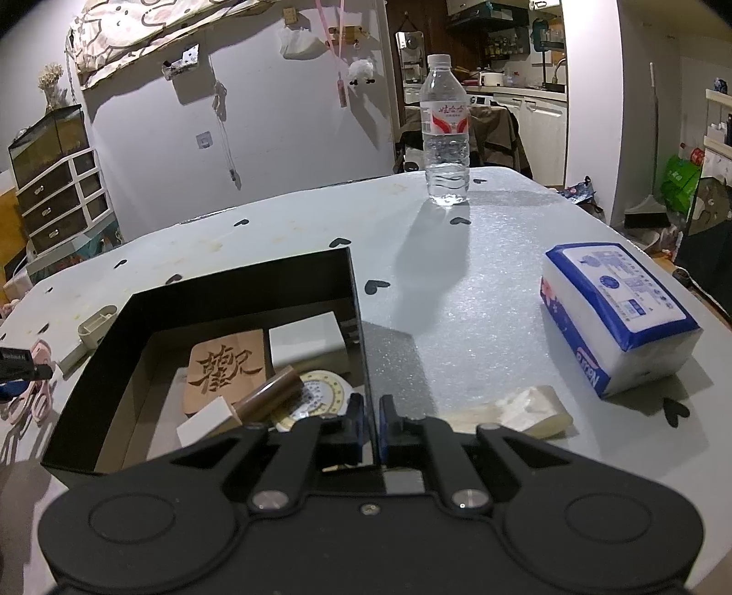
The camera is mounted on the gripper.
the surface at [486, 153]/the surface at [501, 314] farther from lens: the surface at [486, 153]
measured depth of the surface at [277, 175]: 111.2 centimetres
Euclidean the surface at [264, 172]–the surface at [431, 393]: 112.9 centimetres
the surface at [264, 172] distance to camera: 109.6 centimetres
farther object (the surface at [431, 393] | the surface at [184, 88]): the surface at [184, 88]
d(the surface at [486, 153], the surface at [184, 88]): 109.4 centimetres
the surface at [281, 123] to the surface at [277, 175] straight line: 19.4 centimetres
